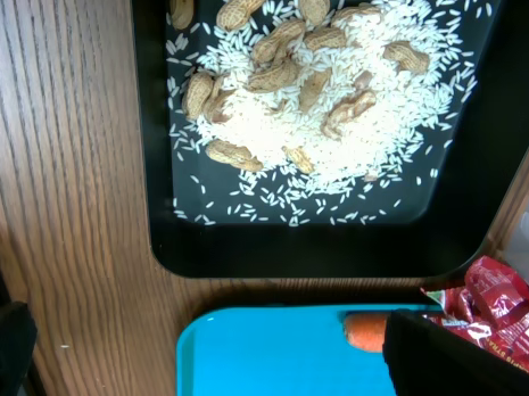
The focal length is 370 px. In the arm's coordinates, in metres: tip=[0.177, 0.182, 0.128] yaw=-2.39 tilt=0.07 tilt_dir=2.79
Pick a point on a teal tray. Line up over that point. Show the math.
Teal tray: at (253, 351)
Going straight down, the gripper lands at: (202, 135)
Offset right in the image: about 0.042 m
Offset up in the image: about -0.192 m
Image right, in the arm's axes = (cos(yaw), sin(yaw)) = (cos(-2.39), sin(-2.39)) = (-0.731, -0.683)
Image up, in the arm's axes = (-sin(yaw), cos(yaw)) = (0.683, -0.731)
Move = offset right * image right + offset up * image up = 0.042 * (-0.731, -0.683) + (-0.192) * (0.683, -0.731) = (-0.162, 0.112) m
New position = tip + move = (0.177, 0.182) + (-0.162, 0.112) = (0.015, 0.294) m
Distance to move = sqrt((-0.162)^2 + 0.112^2) = 0.197 m
Already lined up (within 0.02 m)? 0.197 >= 0.02, so no
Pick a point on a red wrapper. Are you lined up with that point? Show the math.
Red wrapper: at (498, 315)
Going straight down, the gripper lands at: (202, 135)
Offset right in the image: about 0.187 m
Offset up in the image: about -0.103 m
Image right, in the arm's axes = (cos(yaw), sin(yaw)) = (cos(-2.39), sin(-2.39)) = (-0.731, -0.683)
Image up, in the arm's axes = (-sin(yaw), cos(yaw)) = (0.683, -0.731)
Move = offset right * image right + offset up * image up = 0.187 * (-0.731, -0.683) + (-0.103) * (0.683, -0.731) = (-0.207, -0.052) m
New position = tip + move = (0.177, 0.182) + (-0.207, -0.052) = (-0.030, 0.130) m
Distance to move = sqrt((-0.207)^2 + (-0.052)^2) = 0.213 m
Lined up (within 0.02 m)? 0.213 >= 0.02, so no
